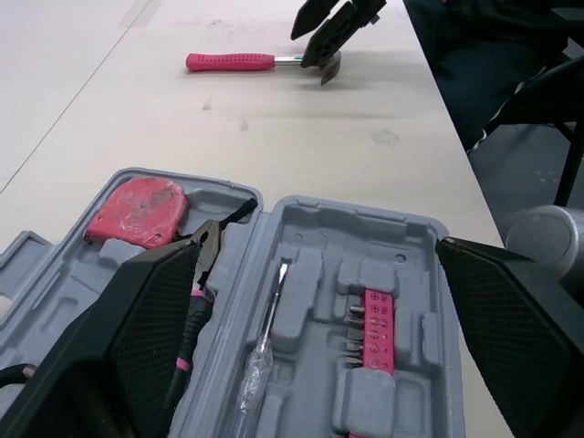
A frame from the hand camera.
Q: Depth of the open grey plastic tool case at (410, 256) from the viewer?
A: 251 millimeters
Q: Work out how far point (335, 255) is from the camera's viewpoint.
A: 250 millimeters
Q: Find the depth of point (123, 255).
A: 233 millimeters
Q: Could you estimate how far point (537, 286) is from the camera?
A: 67 millimeters
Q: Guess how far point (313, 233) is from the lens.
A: 267 millimeters
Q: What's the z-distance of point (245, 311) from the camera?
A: 205 millimeters
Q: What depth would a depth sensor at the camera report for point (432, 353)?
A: 192 millimeters
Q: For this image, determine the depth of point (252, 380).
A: 184 millimeters
